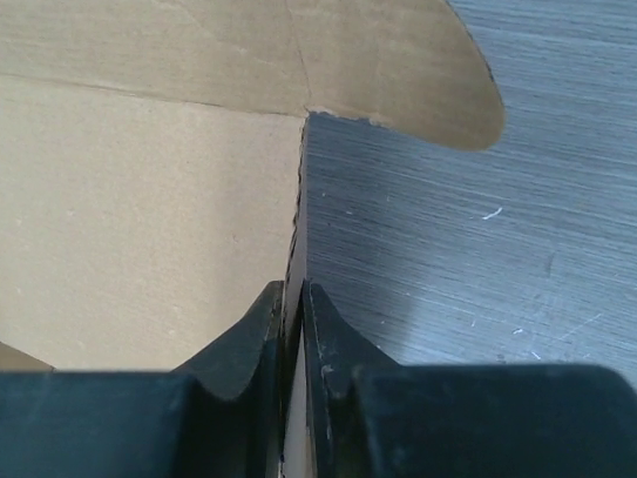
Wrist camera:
| farther target (point <265, 361>, point <96, 150>) | point <96, 150> |
| sensor-to-point <455, 355> distance | 11.6 inches |
| depth at point <483, 35> | 11.0 inches |
| point <34, 358> z-depth | 11.6 inches |
